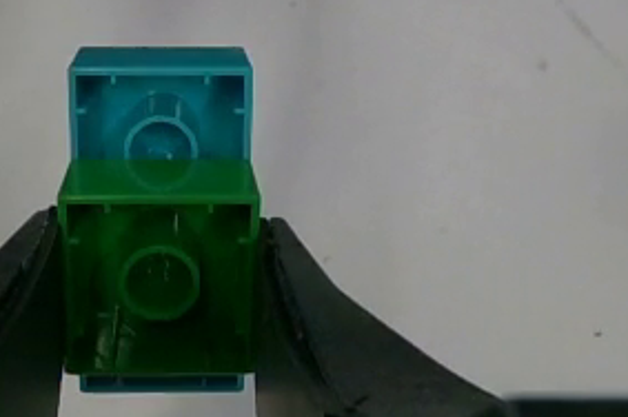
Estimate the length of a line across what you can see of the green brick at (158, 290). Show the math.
Actual size ≈ 3.4 cm
Edge pixels: (158, 163), (158, 373)
Size in pixels = 373 - 163 = 210 px
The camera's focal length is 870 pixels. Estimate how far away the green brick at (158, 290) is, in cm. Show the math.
Depth = focal length × actual size / size in pixels = 870 × 3.4 / 210 = 14.1 cm
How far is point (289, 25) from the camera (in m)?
0.52
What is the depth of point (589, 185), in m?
0.49
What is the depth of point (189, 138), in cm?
14.9
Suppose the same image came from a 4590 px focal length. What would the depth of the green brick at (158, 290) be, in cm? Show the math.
Depth = focal length × actual size / size in pixels = 4590 × 3.4 / 210 = 74.3 cm
